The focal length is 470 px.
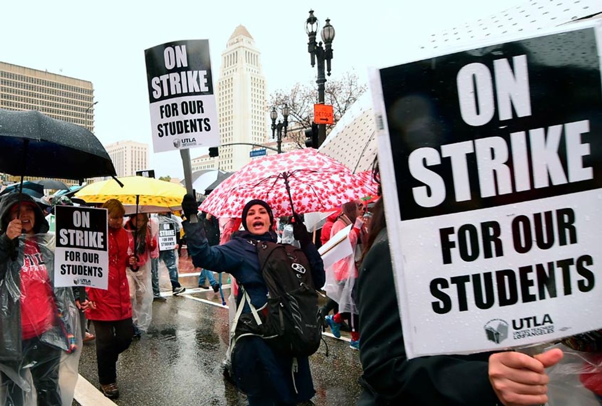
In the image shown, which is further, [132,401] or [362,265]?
[132,401]

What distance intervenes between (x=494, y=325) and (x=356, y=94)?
90.9ft

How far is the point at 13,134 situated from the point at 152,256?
5.24 meters

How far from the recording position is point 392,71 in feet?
3.64

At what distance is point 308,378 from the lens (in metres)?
3.38

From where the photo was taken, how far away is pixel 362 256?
1.61 metres

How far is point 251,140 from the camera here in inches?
1615

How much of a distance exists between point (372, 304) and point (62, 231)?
120 inches

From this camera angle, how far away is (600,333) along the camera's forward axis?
4.73 feet

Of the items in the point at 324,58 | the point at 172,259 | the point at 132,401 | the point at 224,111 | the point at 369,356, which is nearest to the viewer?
the point at 369,356

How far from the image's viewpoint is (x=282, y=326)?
3170 mm

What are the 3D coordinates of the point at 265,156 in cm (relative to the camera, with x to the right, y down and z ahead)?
(-32, -42, 431)

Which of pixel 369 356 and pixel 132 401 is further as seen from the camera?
pixel 132 401

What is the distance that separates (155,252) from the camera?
8.20 m

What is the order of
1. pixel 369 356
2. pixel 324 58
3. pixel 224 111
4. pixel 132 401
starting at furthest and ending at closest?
pixel 224 111
pixel 324 58
pixel 132 401
pixel 369 356

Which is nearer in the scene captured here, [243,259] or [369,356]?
[369,356]

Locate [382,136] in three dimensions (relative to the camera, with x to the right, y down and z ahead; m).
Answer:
(0.19, -0.16, 1.11)

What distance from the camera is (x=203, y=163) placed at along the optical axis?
197ft

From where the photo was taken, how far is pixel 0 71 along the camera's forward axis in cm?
5556

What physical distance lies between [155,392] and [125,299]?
3.13 feet

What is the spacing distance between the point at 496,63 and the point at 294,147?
131 ft

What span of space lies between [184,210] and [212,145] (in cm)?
47

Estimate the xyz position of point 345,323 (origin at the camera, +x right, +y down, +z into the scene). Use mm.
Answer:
(634, 1724, 6734)
